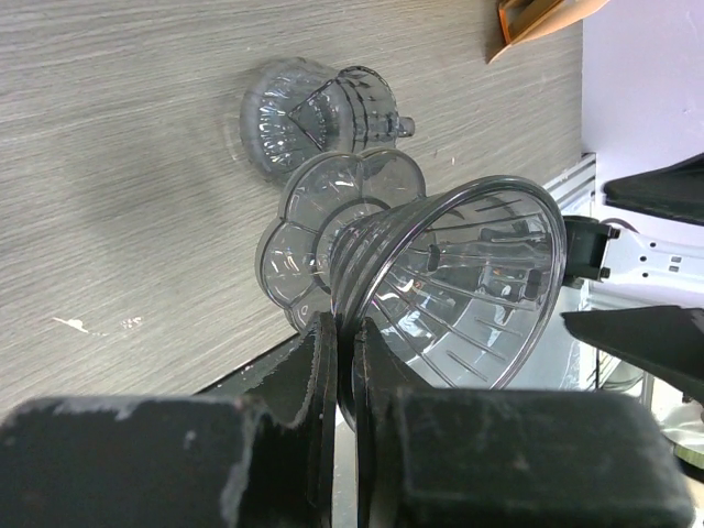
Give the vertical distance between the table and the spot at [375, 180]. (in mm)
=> 181
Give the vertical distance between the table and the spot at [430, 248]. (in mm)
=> 211
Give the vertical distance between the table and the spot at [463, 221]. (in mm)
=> 228
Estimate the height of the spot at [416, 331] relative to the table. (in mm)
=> 212
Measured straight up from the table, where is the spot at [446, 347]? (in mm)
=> 224
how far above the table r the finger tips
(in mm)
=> 226
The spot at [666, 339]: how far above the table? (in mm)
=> 287
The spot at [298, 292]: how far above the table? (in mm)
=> 168
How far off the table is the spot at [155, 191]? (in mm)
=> 0
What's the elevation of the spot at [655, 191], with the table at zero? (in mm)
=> 281
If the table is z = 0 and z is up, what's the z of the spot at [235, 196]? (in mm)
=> 0
